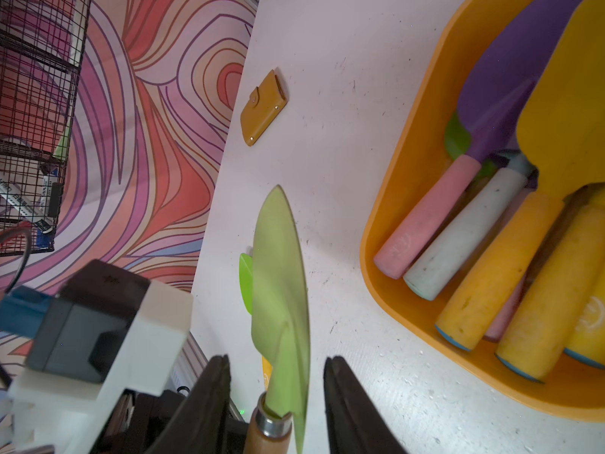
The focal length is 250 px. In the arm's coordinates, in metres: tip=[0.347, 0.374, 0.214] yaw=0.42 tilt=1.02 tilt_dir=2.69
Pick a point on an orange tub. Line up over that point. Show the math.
Orange tub: pixel (414, 157)
Spot straight below the gripper: (416, 336)
Error right in the picture: about 0.009 m
Error up in the picture: about 0.136 m
Picture right, in the arm's axes = (cos(yaw), sin(yaw)) = (cos(0.42), sin(0.42)) = (0.913, 0.408)
Picture up, in the arm's axes = (-sin(yaw), cos(yaw)) = (-0.408, 0.913)
Move = error right * picture right + error up * picture up = 0.009 * (0.913, 0.408) + 0.136 * (-0.408, 0.913) = (-0.047, 0.128) m
Goal = tip + move = (0.347, 0.374) + (-0.047, 0.128) = (0.300, 0.502) m
Length of the move = sqrt((-0.047)^2 + 0.128^2) = 0.136 m
Already lined up (within 0.02 m)? 0.136 >= 0.02, so no
